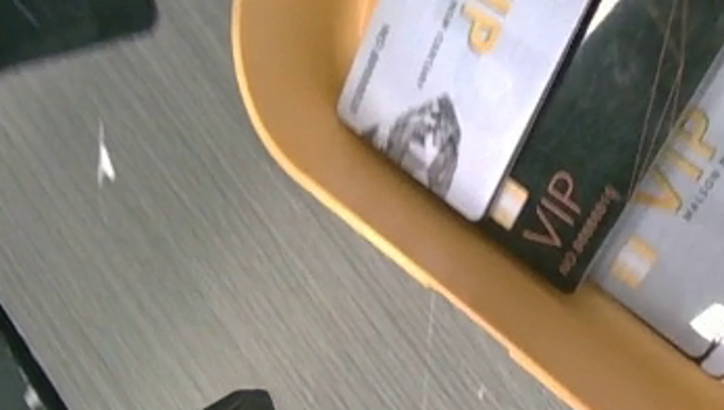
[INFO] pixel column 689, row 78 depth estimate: 19 centimetres
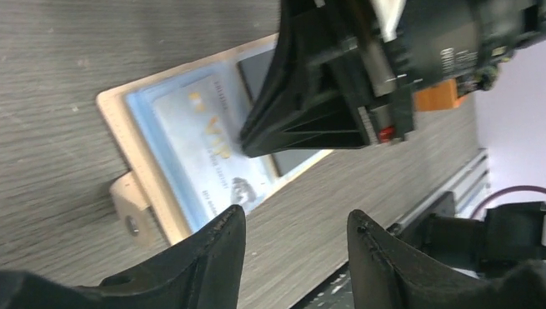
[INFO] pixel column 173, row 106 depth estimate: 20 centimetres
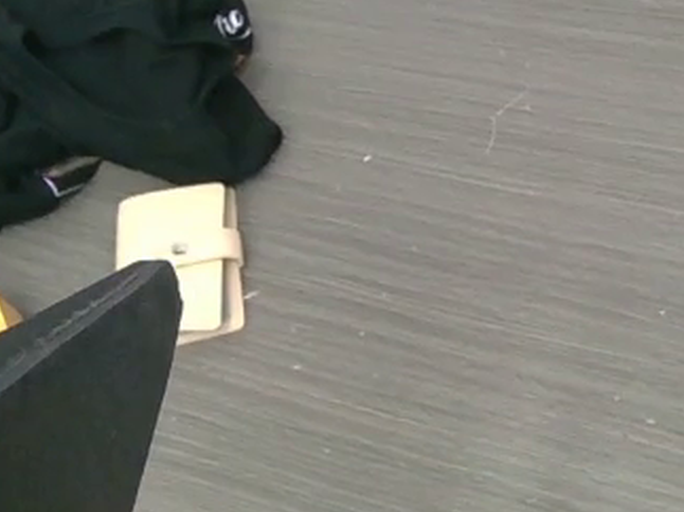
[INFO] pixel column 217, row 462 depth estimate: 54 centimetres
